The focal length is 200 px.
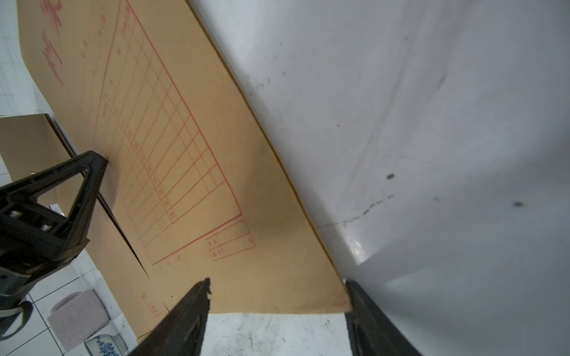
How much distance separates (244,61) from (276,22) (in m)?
0.020

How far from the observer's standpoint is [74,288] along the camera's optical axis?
635mm

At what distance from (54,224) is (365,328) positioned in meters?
0.246

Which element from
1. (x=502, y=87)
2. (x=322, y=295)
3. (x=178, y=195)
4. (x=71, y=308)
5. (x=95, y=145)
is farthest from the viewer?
(x=71, y=308)

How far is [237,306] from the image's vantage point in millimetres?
147

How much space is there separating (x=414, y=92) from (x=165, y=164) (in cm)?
14.8

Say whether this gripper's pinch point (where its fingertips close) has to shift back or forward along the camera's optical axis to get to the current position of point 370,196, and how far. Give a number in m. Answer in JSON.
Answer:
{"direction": "back", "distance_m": 0.019}

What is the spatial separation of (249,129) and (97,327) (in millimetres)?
715

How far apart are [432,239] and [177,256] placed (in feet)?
0.608

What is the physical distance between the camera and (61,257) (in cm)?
16.3

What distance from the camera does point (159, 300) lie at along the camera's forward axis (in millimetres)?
243

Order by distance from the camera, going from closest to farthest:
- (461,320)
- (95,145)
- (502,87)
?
(502,87), (461,320), (95,145)

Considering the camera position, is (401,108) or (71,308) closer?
(401,108)

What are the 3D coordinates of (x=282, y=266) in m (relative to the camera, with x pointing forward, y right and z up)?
(0.109, 0.003, -0.045)

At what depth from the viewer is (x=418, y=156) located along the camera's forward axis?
6.4 centimetres

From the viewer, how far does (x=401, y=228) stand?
74 millimetres

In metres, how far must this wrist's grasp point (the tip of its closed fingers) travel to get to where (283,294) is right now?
0.024

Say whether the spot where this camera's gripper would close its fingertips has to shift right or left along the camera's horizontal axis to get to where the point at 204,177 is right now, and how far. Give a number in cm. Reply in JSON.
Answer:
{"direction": "left", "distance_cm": 4.5}

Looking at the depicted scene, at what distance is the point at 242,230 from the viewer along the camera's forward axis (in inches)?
4.67

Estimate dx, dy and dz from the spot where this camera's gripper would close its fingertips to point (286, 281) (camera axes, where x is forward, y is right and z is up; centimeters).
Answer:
(1.5, 0.5, -0.3)

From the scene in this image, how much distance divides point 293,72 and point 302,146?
27 mm

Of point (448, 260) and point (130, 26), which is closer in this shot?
point (448, 260)

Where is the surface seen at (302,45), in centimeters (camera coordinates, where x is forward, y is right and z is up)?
(7.3, 0.9, 4.5)

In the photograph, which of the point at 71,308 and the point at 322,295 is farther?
the point at 71,308

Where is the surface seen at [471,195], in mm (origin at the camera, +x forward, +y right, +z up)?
(60, 59, -5)

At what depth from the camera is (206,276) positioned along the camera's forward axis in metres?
0.160

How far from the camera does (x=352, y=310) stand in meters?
0.087
